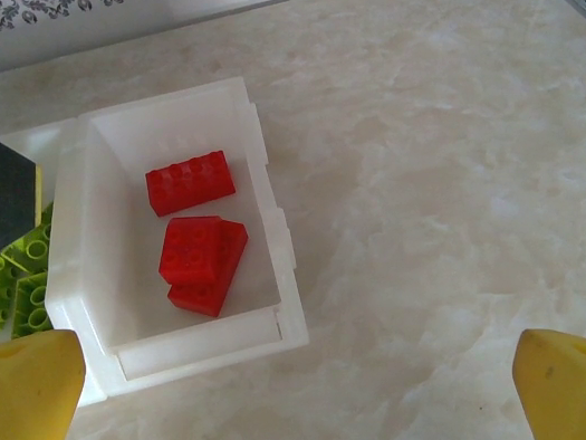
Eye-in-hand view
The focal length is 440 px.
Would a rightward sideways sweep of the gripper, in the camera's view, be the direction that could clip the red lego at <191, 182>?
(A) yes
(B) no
B
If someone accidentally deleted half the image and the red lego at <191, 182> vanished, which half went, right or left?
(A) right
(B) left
B
